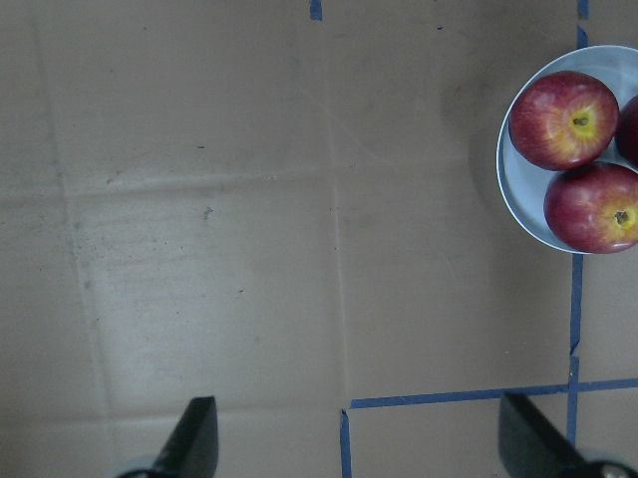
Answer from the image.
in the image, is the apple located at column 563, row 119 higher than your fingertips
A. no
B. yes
B
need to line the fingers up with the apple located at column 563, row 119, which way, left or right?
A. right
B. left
A
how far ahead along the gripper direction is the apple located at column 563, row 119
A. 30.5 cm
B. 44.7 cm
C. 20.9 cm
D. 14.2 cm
C
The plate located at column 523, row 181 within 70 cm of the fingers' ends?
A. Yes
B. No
A
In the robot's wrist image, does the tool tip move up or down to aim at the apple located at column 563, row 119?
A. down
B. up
B
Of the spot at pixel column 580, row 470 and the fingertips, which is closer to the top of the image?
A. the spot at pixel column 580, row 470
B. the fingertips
B
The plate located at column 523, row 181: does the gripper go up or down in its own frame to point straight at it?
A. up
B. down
A
